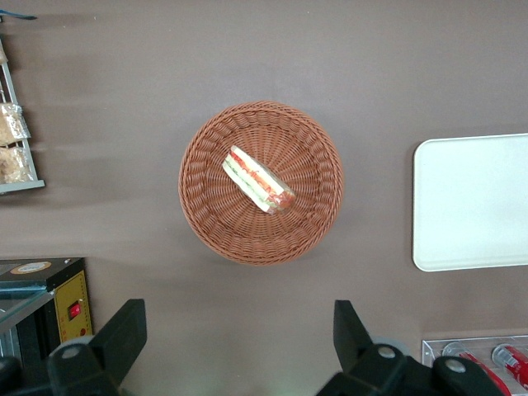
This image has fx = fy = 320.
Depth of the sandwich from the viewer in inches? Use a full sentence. The camera sees the sandwich at a depth of 20.5 inches.
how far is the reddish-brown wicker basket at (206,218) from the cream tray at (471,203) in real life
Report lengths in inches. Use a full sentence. A string stretched from the cream tray to the reddish-brown wicker basket would measure 20.6 inches.
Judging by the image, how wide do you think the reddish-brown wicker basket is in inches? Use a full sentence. Width-wise, the reddish-brown wicker basket comes in at 11.5 inches.
